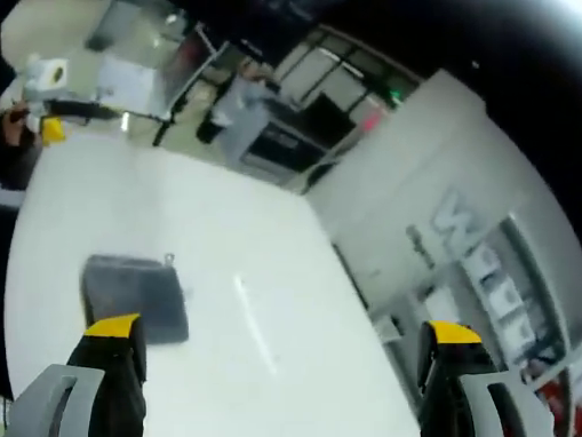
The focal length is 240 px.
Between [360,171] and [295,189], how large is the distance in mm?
982

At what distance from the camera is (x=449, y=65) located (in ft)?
7.354

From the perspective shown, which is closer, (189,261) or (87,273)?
(87,273)

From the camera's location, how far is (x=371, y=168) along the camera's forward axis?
300.3 centimetres

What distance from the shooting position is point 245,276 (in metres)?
0.671

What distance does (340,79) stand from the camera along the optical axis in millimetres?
3939

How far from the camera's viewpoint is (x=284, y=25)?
48.4 centimetres

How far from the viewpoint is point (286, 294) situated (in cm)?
74.4

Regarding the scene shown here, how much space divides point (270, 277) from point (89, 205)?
559mm

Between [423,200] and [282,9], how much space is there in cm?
257.3

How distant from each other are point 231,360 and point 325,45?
5543 millimetres

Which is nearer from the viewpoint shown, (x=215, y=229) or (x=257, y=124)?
(x=215, y=229)

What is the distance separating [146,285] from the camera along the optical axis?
1.278 feet

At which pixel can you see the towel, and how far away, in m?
[136,295], 0.362 m

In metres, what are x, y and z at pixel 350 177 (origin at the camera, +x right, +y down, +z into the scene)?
(0.807, -0.542, 3.187)

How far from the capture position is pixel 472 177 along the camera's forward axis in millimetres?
2111

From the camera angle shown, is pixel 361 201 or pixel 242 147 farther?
pixel 361 201

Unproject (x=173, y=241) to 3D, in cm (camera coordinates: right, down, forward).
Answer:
(-29.6, 6.1, 56.1)
